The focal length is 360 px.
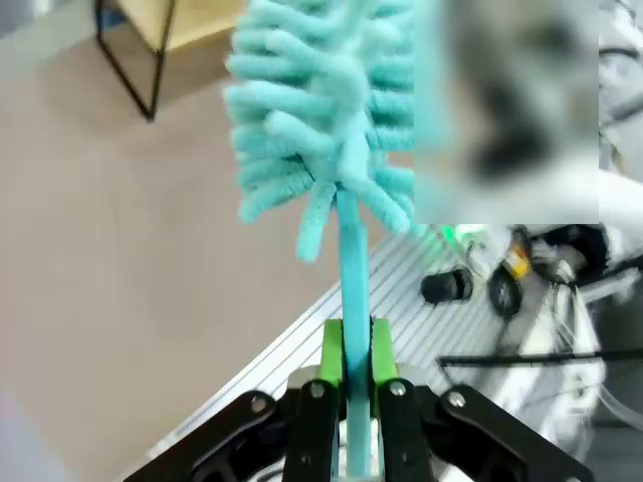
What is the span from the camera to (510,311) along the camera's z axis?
38.19 inches

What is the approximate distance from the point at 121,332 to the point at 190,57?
1.561ft

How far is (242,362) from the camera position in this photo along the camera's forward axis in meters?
0.493

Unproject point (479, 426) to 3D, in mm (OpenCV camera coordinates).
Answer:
(43, 49, 84)

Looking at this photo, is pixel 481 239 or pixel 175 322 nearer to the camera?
pixel 175 322

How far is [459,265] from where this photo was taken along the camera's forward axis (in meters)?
0.941

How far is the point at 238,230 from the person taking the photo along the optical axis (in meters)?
0.536

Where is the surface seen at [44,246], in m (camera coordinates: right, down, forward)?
(-0.378, 0.000, 0.392)

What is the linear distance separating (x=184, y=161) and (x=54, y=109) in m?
0.239

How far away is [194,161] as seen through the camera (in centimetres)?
52.7

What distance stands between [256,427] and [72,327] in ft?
1.422

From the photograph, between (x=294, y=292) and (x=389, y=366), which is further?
(x=294, y=292)

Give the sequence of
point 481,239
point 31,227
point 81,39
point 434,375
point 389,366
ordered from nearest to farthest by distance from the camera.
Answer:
1. point 389,366
2. point 31,227
3. point 81,39
4. point 434,375
5. point 481,239

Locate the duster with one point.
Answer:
(322, 121)

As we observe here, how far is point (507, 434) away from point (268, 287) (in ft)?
1.574

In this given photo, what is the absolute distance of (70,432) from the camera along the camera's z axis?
34.9cm

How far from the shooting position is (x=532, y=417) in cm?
81.7

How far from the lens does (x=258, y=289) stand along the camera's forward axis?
531 mm
